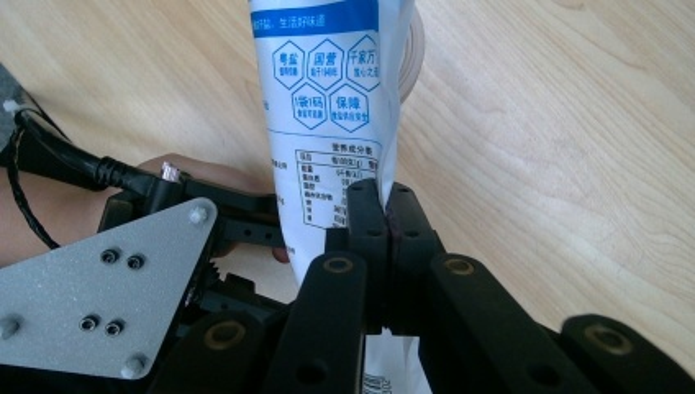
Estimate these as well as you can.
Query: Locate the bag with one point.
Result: 328,107
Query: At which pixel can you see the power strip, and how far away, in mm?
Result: This photo doesn't show any power strip.
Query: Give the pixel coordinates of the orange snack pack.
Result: The camera can't see the orange snack pack from here.
